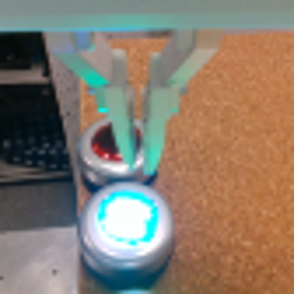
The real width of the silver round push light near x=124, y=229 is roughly 6.4 centimeters.
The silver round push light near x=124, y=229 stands 4.2 centimeters high.
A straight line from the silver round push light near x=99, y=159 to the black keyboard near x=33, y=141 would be 148.4 centimeters long.
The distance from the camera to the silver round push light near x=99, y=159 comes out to 28.9 centimeters.
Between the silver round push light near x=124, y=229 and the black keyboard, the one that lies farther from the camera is the black keyboard.
